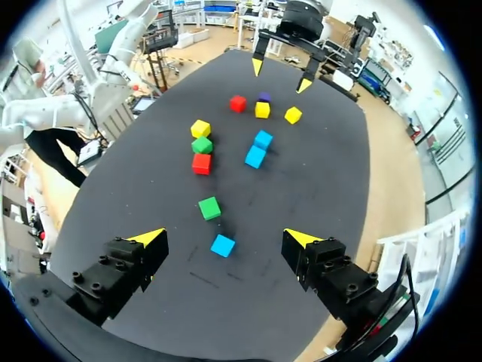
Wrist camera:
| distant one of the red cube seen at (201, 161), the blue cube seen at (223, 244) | The red cube |
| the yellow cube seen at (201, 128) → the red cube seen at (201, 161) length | 3 inches |
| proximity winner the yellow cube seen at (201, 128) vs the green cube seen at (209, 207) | The green cube |
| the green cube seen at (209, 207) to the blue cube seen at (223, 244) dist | 3 inches |
